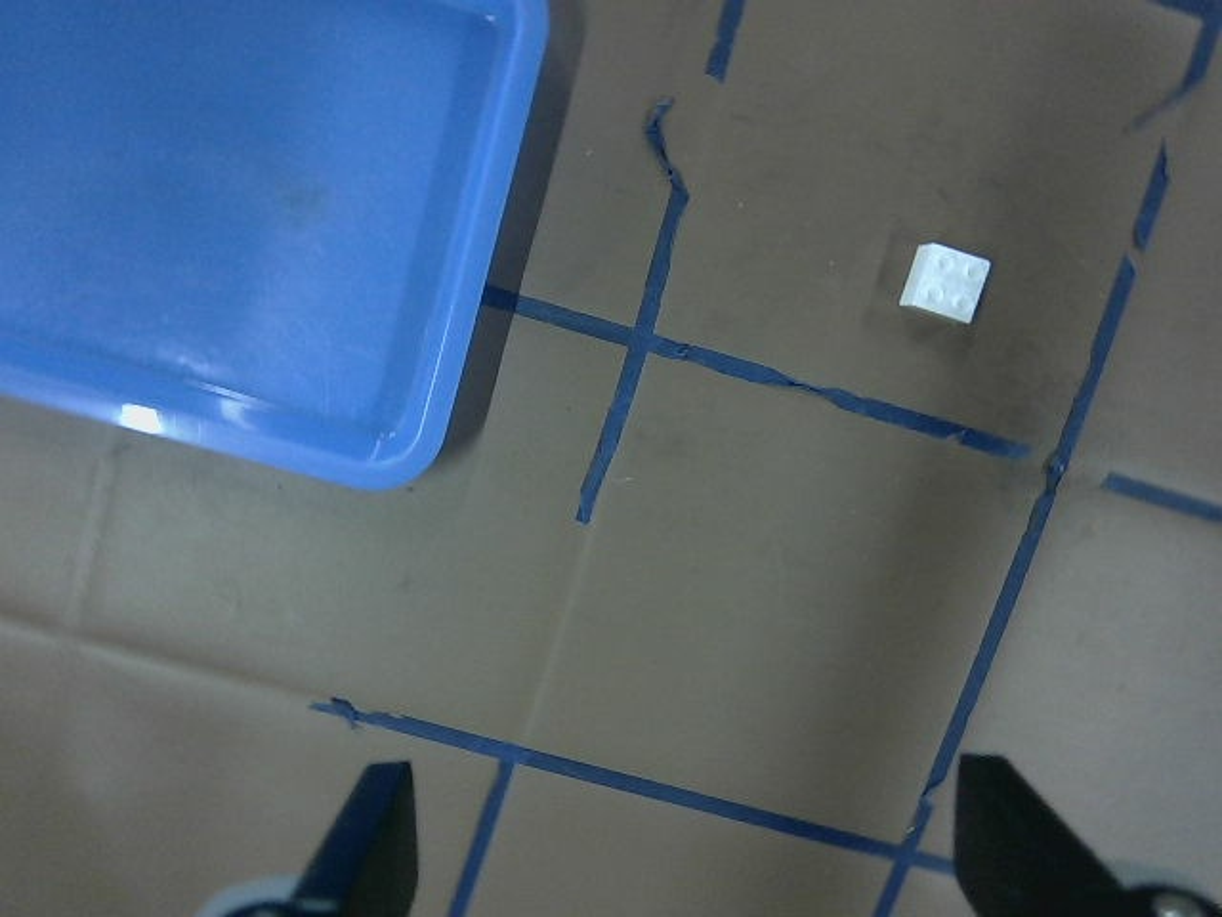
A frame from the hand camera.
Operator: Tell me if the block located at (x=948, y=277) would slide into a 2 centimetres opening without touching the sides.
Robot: no
